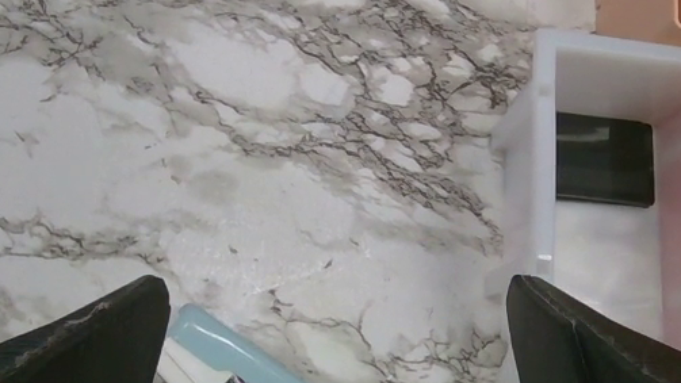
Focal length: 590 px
the white bin near column 668, row 263 distance along gripper axis (cm) = 12.0
the white bin near column 668, row 263 sideways correction (cm; use signs: + is right) = 18.8
